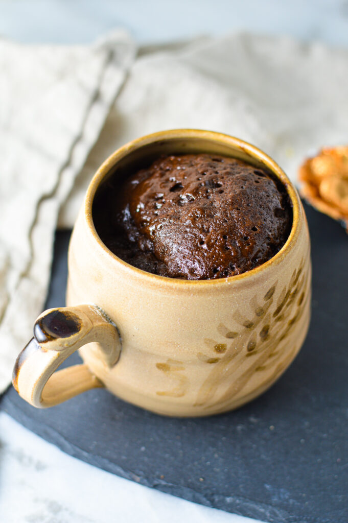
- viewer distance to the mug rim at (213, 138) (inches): 14.1
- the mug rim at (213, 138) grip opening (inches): 3.3
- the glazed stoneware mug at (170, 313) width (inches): 4.0
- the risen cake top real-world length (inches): 3.0
